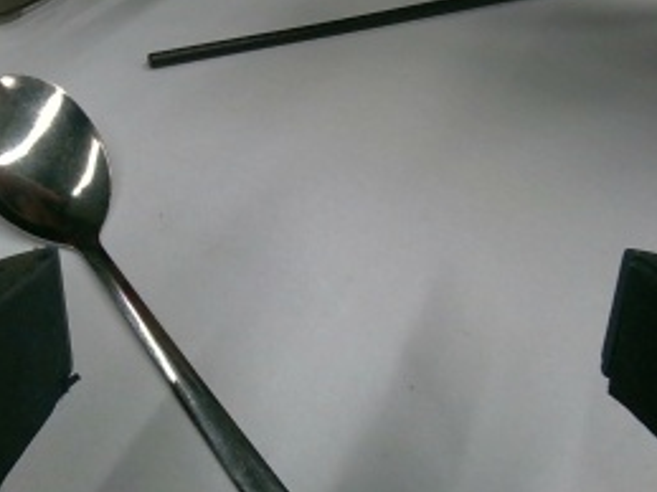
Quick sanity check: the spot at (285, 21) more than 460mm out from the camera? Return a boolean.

False

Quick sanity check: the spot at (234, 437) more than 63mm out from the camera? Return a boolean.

True

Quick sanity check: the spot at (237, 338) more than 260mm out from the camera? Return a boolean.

False

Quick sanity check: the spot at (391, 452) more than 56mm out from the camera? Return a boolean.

True

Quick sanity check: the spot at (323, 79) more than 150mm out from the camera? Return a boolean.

True

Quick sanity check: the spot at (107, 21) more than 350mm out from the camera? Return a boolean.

False

